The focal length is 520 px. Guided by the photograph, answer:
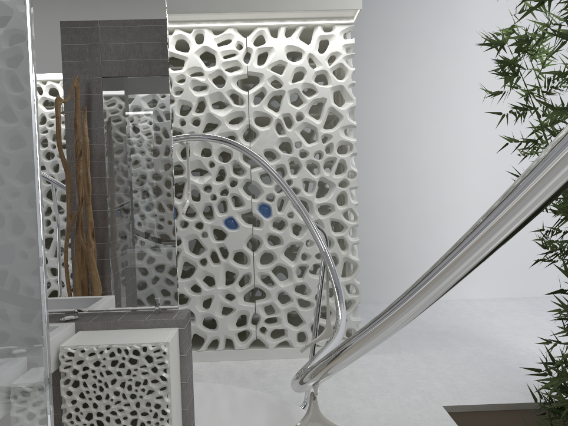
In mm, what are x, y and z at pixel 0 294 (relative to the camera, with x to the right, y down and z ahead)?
(-456, 131, 837)

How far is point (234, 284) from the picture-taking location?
4.91 meters

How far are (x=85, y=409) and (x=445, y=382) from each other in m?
2.98

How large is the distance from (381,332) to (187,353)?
1549mm

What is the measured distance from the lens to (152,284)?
2.64 m

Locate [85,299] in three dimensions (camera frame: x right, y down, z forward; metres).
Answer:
(-1.00, 0.43, 2.64)

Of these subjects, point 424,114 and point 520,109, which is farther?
point 424,114

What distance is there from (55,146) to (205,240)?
240cm

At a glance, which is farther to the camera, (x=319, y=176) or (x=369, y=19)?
(x=369, y=19)

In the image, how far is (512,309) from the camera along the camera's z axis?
261 inches

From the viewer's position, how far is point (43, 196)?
261 centimetres

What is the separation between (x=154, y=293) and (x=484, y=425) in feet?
8.11

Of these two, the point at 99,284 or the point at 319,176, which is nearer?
the point at 99,284

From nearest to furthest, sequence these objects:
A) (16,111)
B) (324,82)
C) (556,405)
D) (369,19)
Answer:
1. (16,111)
2. (556,405)
3. (324,82)
4. (369,19)

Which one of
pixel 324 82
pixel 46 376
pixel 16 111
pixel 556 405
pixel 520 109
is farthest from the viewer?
pixel 324 82

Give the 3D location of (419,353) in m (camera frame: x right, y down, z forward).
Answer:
(1.29, 1.34, 4.99)

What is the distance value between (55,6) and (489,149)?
240 inches

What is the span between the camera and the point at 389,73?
7113 millimetres

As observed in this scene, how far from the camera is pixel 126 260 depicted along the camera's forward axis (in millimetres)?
2636

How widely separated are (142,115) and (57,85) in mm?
446

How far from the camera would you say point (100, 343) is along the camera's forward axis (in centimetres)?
230

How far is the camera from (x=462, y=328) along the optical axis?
5.82 m

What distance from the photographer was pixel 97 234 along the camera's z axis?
2624 mm
